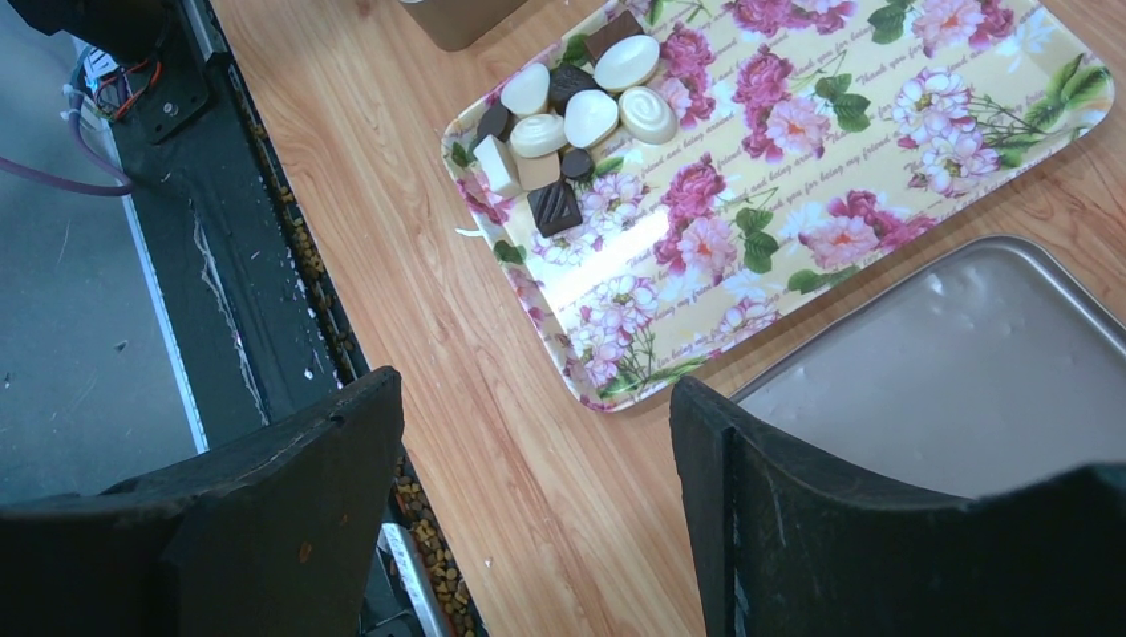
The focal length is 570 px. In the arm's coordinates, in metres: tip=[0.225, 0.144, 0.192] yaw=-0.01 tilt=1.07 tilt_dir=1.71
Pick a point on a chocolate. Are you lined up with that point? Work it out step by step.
Chocolate: at (557, 212)
Where the gripper would land if lowered straight down: (631, 399)
Gap right in the picture ≈ -0.040 m
Gap up in the picture ≈ 0.108 m
Picture right, in the arm's axes = (cos(yaw), sin(yaw)) = (cos(-0.01), sin(-0.01)) = (1.000, -0.010)
Picture up, in the arm's axes = (-sin(yaw), cos(yaw)) = (0.010, 1.000)
Move = gap right × picture right + gap up × picture up = -0.040 × (1.000, -0.010) + 0.108 × (0.010, 1.000) = (-0.039, 0.108) m
New position = tip + move = (0.225, 0.144) + (-0.039, 0.108) = (0.186, 0.252) m
Length of the move = √((-0.039)² + 0.108²) = 0.115 m
Lined up (within 0.02 m)? 0.115 ≥ 0.02, so no
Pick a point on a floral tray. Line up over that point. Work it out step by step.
Floral tray: at (866, 109)
Where the gripper would land if lowered straight down: (631, 399)
Gap right in the picture ≈ 0.127 m
Gap up in the picture ≈ 0.151 m
Picture right, in the arm's axes = (cos(yaw), sin(yaw)) = (cos(-0.01), sin(-0.01)) = (1.000, -0.010)
Picture up, in the arm's axes = (-sin(yaw), cos(yaw)) = (0.010, 1.000)
Move = gap right × picture right + gap up × picture up = 0.127 × (1.000, -0.010) + 0.151 × (0.010, 1.000) = (0.129, 0.150) m
New position = tip + move = (0.225, 0.144) + (0.129, 0.150) = (0.354, 0.294) m
Length of the move = √(0.129² + 0.150²) = 0.198 m
Lined up before moving (within 0.02 m)? 0.198 ≥ 0.02, so no
